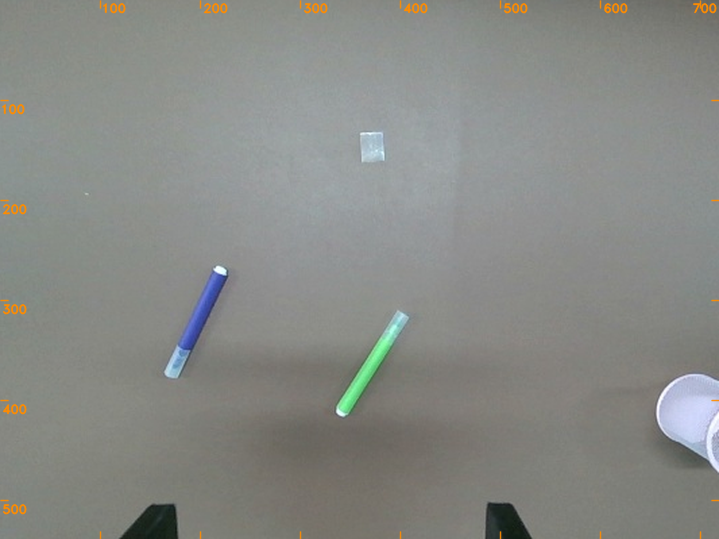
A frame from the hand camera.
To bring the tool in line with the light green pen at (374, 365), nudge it right.
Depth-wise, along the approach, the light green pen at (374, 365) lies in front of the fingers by 0.403 metres.
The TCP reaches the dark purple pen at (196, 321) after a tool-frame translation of 0.172 metres left, 0.023 metres up and 0.399 metres forward.
